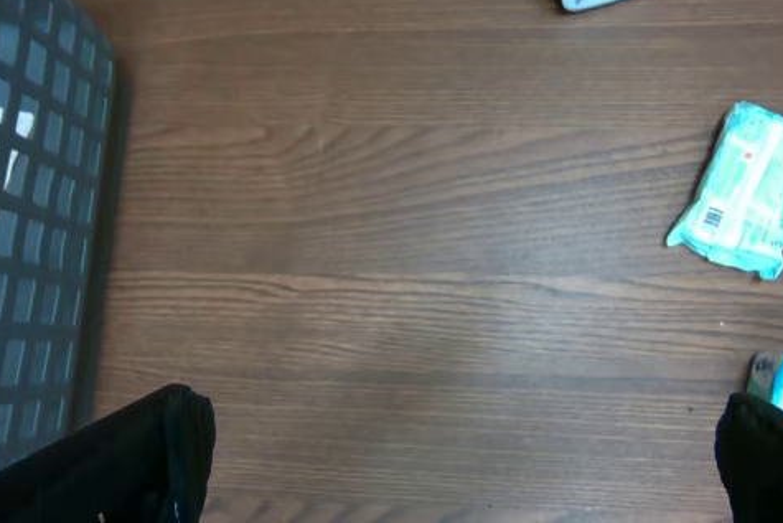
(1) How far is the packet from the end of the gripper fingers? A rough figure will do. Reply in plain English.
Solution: 37 cm, roughly.
